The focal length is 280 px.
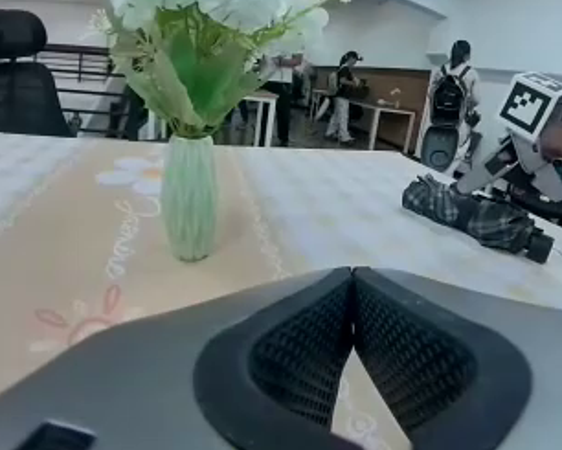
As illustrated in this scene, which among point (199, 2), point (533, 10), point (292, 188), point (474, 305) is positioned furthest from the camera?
point (533, 10)

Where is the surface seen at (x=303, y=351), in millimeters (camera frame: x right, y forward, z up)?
(6, 91, -41)

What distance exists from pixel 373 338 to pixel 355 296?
17 millimetres

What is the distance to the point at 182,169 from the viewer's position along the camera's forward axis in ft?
0.808

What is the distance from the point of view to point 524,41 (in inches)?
60.56

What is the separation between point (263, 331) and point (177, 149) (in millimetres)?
205

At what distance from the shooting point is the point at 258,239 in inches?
13.88

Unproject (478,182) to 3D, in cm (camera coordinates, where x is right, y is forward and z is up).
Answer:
(27.3, 32.5, 4.5)

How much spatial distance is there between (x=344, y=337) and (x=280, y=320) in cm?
4.0

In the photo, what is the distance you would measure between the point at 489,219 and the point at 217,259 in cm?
35.9

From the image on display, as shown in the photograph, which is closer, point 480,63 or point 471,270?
point 471,270

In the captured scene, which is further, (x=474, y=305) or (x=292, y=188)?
(x=292, y=188)

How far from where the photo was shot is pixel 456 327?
0.068m

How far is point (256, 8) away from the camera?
119 mm

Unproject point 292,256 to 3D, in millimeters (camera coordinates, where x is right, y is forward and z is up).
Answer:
(13, 330, -36)

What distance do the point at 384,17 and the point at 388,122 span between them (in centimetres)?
153.1

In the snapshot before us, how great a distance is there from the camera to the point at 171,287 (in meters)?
0.272

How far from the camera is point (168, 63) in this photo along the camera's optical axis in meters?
0.163

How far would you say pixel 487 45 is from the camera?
186.8cm

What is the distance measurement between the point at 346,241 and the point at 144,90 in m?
0.281

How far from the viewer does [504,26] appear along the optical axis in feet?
5.396

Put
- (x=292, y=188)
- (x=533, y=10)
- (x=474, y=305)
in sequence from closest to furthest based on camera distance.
(x=474, y=305)
(x=292, y=188)
(x=533, y=10)

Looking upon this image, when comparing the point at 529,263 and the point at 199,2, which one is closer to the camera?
the point at 199,2
